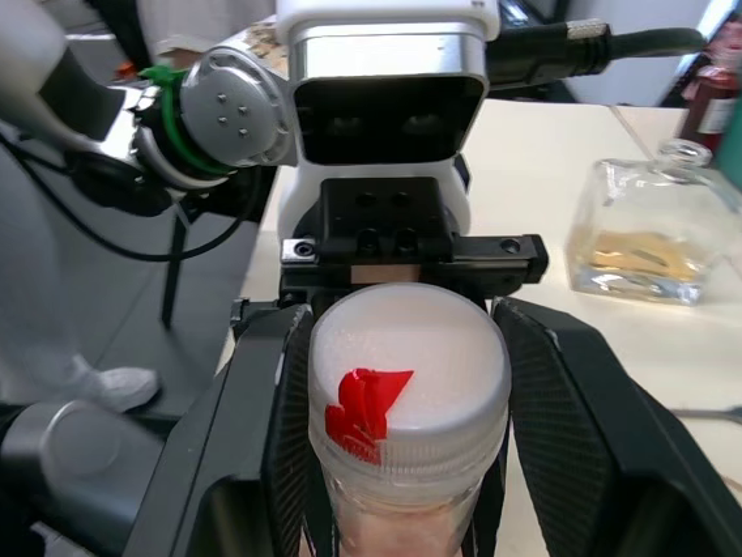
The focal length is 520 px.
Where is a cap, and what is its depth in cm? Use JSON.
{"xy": [409, 360], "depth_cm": 8.9}
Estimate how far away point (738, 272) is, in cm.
41.3
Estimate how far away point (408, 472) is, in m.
0.083
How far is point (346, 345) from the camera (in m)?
0.092
